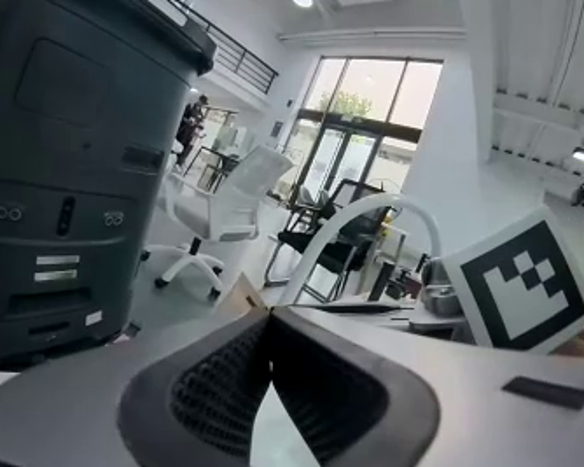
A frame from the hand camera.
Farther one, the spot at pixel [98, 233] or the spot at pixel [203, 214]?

the spot at pixel [203, 214]

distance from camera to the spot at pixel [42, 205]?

approximately 0.37 m

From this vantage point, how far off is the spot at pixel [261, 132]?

approximately 6.39 m

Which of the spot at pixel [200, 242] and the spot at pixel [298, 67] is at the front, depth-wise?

the spot at pixel [200, 242]

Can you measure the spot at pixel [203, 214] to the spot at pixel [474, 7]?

approximately 2.13 m

